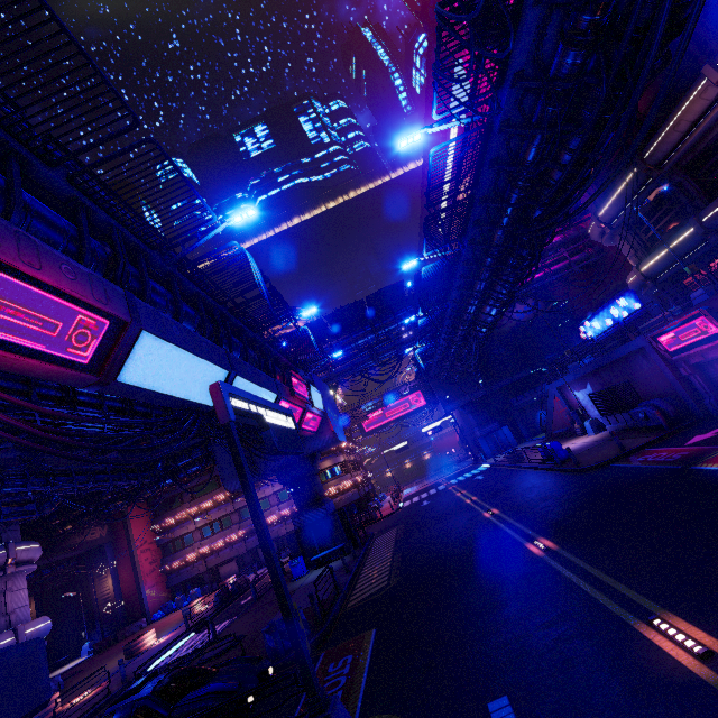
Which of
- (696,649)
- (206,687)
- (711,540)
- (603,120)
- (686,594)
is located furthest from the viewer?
(603,120)

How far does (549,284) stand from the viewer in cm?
3803

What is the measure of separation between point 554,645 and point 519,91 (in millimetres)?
14073

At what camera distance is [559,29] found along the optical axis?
9477mm

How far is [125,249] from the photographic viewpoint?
937 centimetres

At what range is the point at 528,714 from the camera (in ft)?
18.2

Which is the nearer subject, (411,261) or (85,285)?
(85,285)

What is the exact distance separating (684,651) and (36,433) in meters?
11.0

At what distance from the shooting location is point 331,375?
37.4 m

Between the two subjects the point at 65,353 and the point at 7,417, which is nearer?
the point at 7,417

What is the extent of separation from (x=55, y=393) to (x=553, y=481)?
22.0 metres

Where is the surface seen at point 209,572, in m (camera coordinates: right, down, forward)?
(-17.14, 24.46, 41.09)

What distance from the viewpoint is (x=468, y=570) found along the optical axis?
12.4 meters

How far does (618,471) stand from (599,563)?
8571 millimetres

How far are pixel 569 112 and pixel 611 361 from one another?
16737mm

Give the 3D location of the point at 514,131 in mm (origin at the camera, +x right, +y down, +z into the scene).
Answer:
(4991, -7297, 11531)

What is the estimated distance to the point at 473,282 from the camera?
68.5 ft

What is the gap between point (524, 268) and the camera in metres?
19.1

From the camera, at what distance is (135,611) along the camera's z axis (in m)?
37.0

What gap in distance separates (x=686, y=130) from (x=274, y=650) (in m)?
29.0

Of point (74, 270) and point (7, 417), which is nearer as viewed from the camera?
point (7, 417)

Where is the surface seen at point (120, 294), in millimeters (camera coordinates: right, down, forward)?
(-5629, -1523, 8477)

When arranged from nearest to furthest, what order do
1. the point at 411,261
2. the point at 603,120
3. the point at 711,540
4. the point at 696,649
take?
1. the point at 696,649
2. the point at 711,540
3. the point at 603,120
4. the point at 411,261
